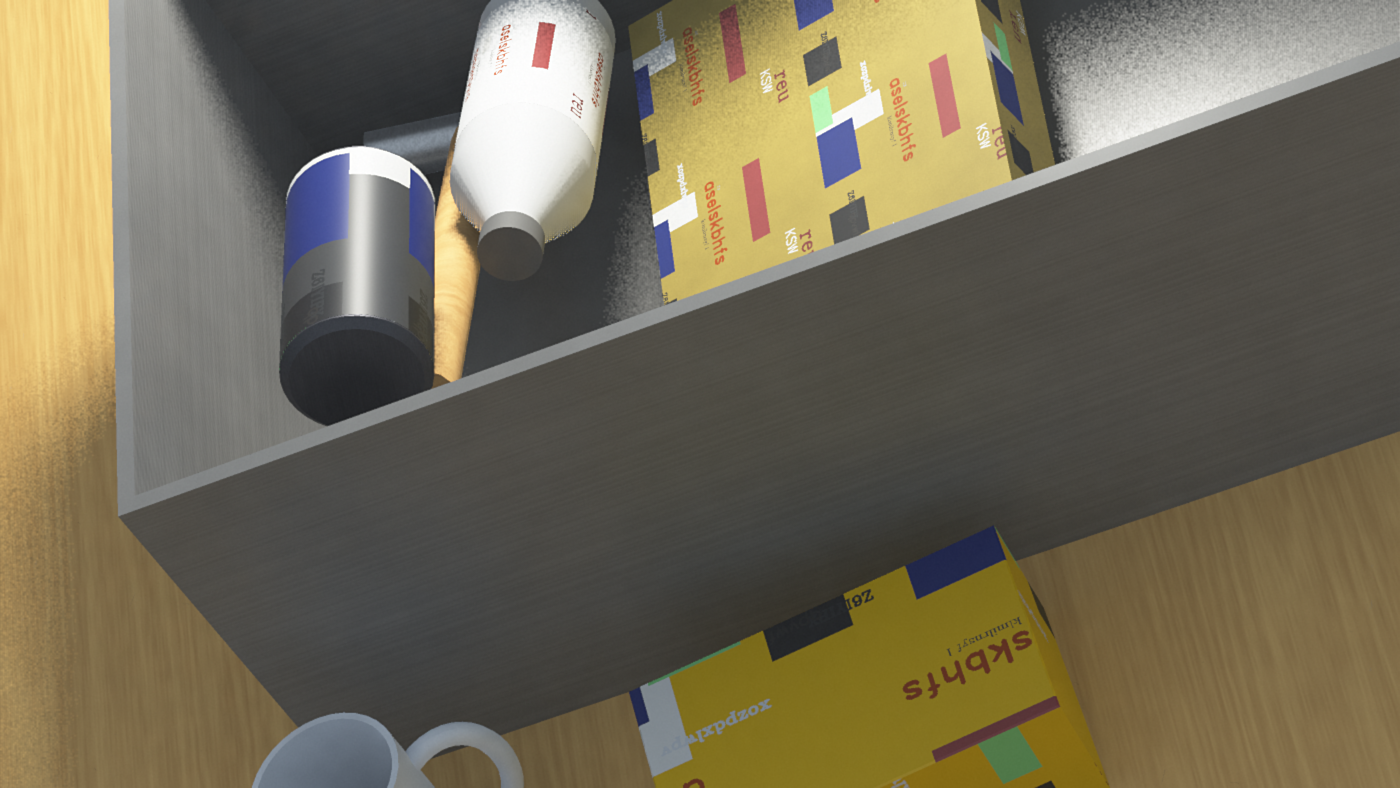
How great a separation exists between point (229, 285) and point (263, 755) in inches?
8.65

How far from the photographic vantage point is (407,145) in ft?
7.253

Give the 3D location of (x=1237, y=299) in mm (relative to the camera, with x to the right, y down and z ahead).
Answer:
(222, -39, 1844)

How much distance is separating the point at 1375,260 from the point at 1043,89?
0.319 m

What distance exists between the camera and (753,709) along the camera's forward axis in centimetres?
188.2

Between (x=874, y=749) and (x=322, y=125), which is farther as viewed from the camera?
(x=322, y=125)

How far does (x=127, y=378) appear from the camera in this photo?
192.4cm

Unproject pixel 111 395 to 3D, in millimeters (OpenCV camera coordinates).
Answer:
(-297, 1, 2251)

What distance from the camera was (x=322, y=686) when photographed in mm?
1977

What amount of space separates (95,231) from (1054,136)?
53.7cm

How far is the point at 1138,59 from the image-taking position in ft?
6.908

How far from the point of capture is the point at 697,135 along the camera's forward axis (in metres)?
2.110

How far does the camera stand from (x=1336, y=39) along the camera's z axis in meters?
2.064

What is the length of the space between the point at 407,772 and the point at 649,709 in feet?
0.349

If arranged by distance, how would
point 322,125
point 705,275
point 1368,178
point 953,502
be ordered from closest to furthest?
point 1368,178 < point 953,502 < point 705,275 < point 322,125

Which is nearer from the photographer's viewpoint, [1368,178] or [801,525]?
[1368,178]

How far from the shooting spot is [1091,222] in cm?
180.0

